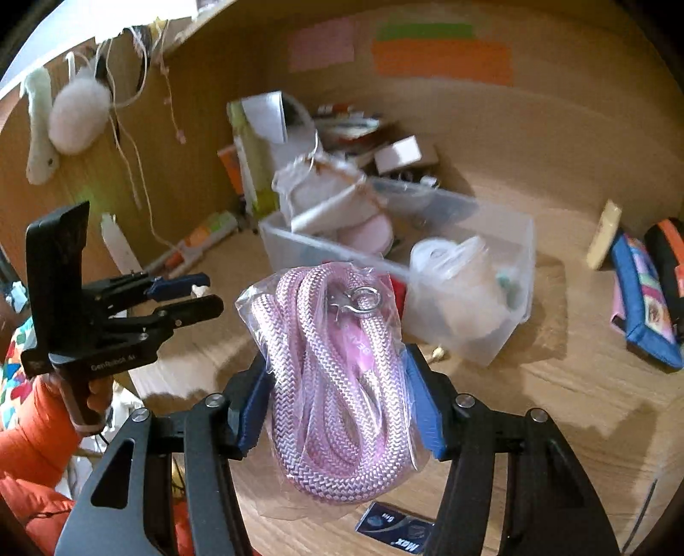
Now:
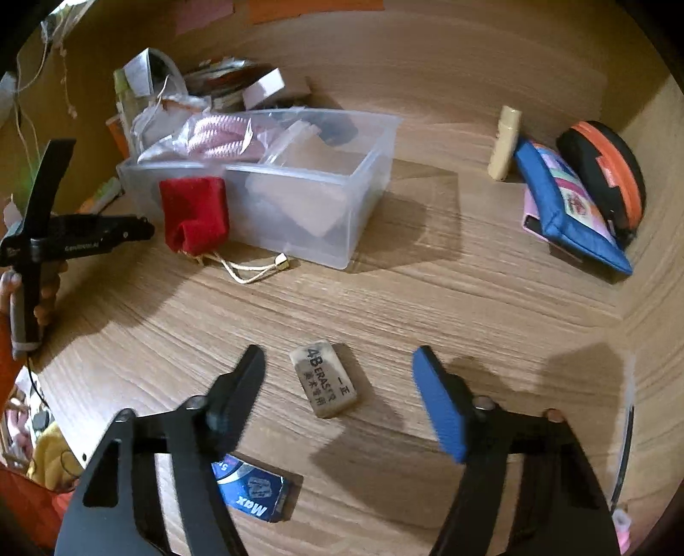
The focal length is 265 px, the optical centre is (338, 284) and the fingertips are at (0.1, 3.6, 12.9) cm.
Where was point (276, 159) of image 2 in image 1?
[451, 277]
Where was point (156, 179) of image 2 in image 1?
[309, 250]
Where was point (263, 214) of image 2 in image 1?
[424, 313]
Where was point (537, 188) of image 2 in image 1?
[627, 294]
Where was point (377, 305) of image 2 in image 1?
[509, 398]
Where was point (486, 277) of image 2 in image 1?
[582, 375]
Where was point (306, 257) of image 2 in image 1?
[455, 351]
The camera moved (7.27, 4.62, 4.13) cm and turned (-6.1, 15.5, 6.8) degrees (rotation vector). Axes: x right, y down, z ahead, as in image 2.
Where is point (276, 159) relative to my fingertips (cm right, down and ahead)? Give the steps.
Match in image 1: (451, 277)
Lens distortion: too large to triangulate
Estimated depth ≈ 14.4 cm
Right of the camera ≈ -3.7 cm
Down from the camera ≈ -7.5 cm
Offset = (right, down, depth) - fingertips = (-3.7, -7.5, 14.4) - (0.1, 3.6, 12.9) = (-3.8, -11.1, 1.5) cm
Between the fingers? no
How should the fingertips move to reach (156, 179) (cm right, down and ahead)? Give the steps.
Match in image 1: (309, 250)
Lens distortion: too large to triangulate
Estimated depth ≈ 17.7 cm
Right of the camera ≈ -15.9 cm
Down from the camera ≈ -9.1 cm
Offset = (right, down, depth) - fingertips = (-15.9, -9.1, 17.7) - (0.1, 3.6, 12.9) = (-16.0, -12.7, 4.8) cm
Between the fingers? no
